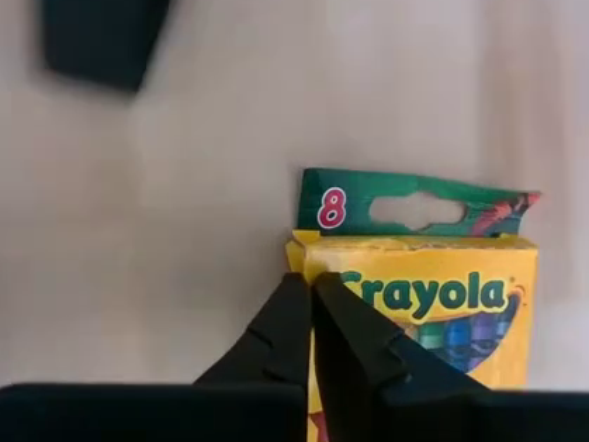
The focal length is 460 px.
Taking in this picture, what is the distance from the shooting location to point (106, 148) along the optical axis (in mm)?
83

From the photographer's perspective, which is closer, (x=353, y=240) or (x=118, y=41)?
(x=118, y=41)

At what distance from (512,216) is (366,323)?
0.06 metres

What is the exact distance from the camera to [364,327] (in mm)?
78

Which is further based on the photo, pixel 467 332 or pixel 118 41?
pixel 467 332

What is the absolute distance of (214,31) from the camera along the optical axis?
0.280ft

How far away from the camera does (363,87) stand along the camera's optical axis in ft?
0.32

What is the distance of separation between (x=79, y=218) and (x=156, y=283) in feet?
0.06

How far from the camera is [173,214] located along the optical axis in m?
0.09

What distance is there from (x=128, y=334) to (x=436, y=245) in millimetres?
72

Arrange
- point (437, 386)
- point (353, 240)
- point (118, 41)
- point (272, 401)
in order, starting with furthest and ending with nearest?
point (353, 240) → point (118, 41) → point (437, 386) → point (272, 401)

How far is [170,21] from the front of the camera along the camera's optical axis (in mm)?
83

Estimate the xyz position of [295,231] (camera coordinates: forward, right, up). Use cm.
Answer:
(10.3, 0.0, -0.2)

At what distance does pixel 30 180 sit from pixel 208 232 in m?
0.04

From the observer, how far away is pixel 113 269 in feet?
0.28

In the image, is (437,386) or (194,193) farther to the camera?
(194,193)

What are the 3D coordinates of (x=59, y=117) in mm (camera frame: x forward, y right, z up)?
(79, -43, 19)

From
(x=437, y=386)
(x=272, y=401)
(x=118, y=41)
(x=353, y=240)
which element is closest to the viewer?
(x=272, y=401)

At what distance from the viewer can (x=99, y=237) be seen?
85mm

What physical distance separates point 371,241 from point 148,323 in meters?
0.05

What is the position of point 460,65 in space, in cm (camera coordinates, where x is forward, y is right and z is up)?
(10.5, 3.7, 3.5)

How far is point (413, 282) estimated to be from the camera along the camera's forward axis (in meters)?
0.11
